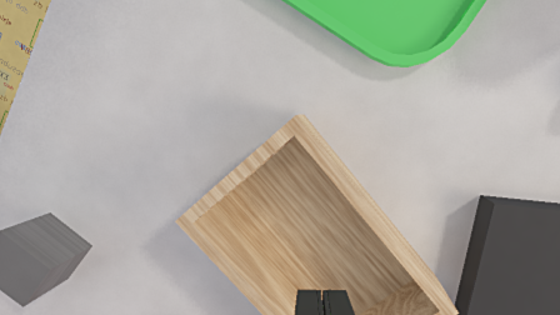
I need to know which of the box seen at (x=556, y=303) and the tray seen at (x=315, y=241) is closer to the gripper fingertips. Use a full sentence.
Among the box seen at (x=556, y=303) and the tray seen at (x=315, y=241), the end effector's fingertips are closer to the tray.
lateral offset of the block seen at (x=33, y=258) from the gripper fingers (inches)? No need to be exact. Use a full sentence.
Measured left/right from the fingertips, the block seen at (x=33, y=258) sits 7 in left.
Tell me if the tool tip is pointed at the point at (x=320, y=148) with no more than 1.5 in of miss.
No.
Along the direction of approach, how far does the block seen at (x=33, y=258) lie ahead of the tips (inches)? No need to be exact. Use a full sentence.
Only counting the approach direction, the block seen at (x=33, y=258) is forward of the fingertip plane by 4 in.
